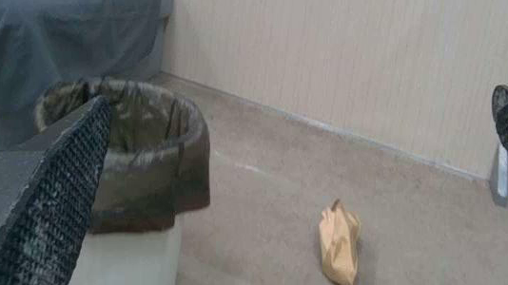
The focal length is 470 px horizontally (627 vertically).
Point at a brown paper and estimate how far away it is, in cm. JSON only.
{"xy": [339, 226], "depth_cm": 96.0}
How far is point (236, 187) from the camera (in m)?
1.119
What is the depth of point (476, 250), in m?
1.094
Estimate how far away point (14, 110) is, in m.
1.031
